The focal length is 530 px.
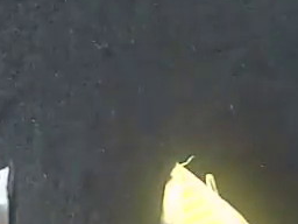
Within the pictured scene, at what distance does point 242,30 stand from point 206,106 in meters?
0.04

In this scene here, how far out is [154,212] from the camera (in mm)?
220

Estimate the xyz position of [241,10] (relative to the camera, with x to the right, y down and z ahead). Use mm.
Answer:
(43, -48, 261)

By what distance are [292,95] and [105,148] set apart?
0.09m

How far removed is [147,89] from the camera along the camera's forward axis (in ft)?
0.78

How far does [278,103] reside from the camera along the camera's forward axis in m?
0.24

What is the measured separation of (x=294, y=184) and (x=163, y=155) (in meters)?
0.05

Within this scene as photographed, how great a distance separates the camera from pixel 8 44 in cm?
23.8

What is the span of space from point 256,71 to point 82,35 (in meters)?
0.08

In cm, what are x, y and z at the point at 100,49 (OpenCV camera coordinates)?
(-2.2, -2.9, 24.3)

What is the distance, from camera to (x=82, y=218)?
0.21 meters

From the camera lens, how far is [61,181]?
0.719ft

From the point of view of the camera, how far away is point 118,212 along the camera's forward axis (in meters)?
0.22

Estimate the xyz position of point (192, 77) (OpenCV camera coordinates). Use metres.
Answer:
(0.019, -0.015, 0.244)

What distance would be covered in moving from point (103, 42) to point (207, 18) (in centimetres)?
5.1

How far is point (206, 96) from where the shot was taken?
9.52 inches

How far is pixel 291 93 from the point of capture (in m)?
0.25

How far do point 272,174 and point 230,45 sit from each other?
6.2 centimetres
